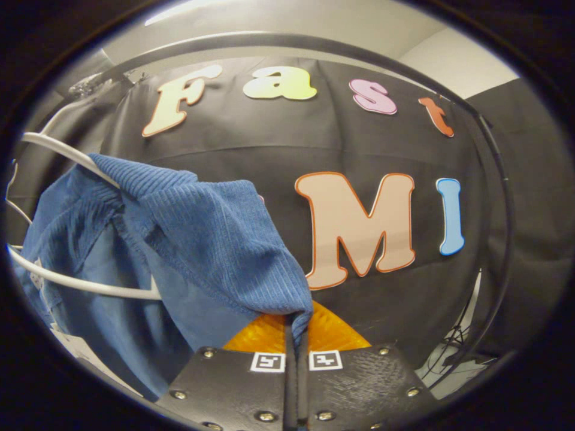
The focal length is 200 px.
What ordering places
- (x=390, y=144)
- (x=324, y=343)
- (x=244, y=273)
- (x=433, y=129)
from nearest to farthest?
(x=324, y=343)
(x=244, y=273)
(x=390, y=144)
(x=433, y=129)

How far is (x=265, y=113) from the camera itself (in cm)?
48.6

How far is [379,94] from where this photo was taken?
0.585 m

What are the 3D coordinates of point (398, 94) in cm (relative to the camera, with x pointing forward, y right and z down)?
(60.7, 50.5, -64.8)

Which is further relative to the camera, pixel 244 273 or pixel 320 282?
pixel 320 282

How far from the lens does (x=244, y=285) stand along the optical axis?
0.389 feet

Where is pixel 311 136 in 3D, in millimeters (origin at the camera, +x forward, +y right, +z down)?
(472, 62, -242)

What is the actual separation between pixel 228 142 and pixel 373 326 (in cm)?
70.8

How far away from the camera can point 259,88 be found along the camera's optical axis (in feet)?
1.689

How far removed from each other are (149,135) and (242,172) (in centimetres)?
36.6

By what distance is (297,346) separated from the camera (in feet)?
0.251

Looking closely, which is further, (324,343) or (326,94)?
(326,94)

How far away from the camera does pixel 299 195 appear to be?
1.429 feet

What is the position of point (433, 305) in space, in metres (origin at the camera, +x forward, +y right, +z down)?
(0.455, 0.509, 0.356)

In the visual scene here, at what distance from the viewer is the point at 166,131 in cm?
44.2

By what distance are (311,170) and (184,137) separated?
1.211 ft

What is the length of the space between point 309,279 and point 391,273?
0.240 metres

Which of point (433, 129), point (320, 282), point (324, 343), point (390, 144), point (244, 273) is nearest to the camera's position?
point (324, 343)

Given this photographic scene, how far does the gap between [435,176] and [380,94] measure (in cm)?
45.1

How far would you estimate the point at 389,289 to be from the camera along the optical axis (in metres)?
0.454

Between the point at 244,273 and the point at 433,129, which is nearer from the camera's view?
the point at 244,273

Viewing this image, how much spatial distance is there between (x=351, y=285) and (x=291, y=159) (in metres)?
0.390

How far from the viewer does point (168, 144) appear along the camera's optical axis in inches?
17.15
